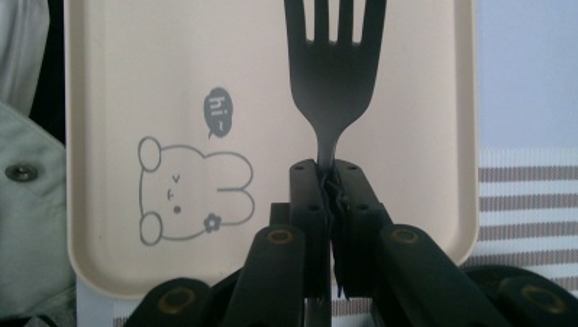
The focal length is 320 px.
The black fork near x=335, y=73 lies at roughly 99 mm from the camera.
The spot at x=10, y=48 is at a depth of 224 mm.
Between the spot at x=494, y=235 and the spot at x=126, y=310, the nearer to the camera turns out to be the spot at x=126, y=310.
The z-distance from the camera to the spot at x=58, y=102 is 236 mm.
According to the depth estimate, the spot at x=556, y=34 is 254 mm from the camera.
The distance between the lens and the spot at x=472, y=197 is 225 mm.
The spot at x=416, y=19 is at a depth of 231 mm.
